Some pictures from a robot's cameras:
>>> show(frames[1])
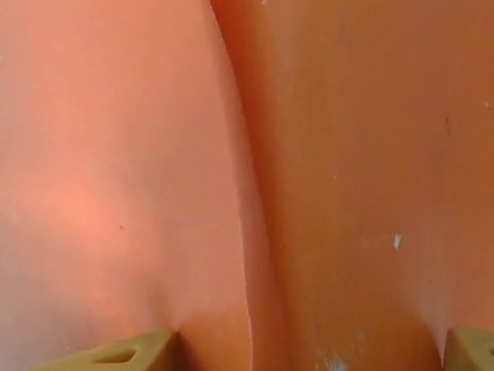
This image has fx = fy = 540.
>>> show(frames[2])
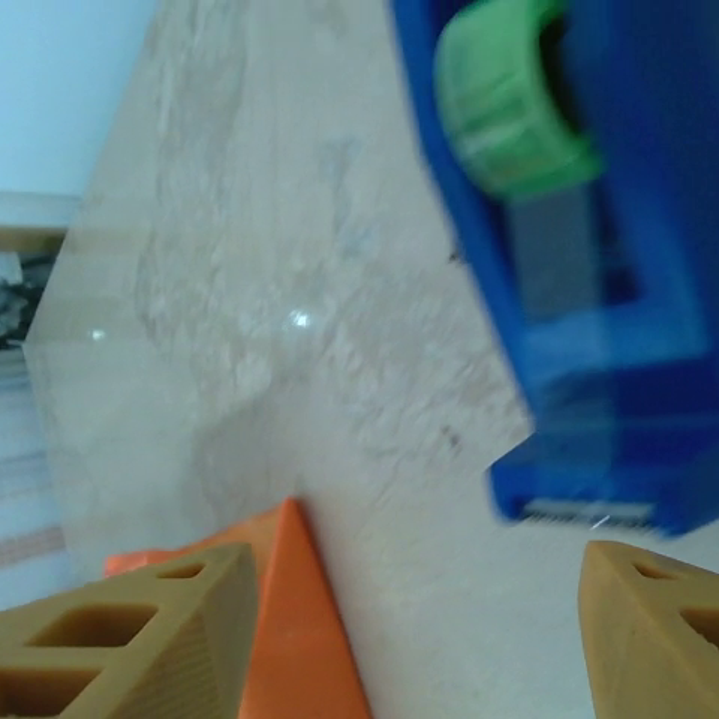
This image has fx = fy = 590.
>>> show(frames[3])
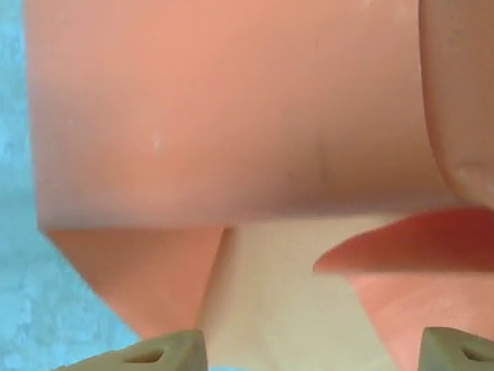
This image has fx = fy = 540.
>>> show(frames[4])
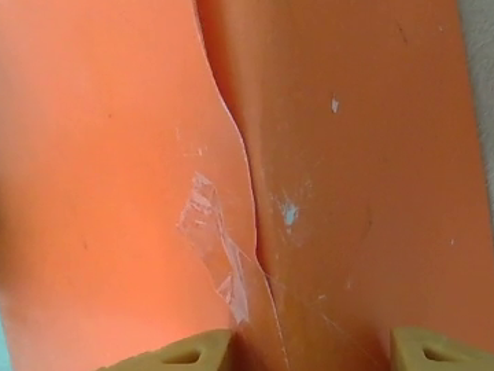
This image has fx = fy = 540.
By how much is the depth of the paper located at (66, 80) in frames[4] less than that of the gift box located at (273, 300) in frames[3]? 7.7 cm
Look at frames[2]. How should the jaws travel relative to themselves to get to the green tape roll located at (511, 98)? right by 1.6 cm, then up by 6.6 cm, then forward by 4.6 cm
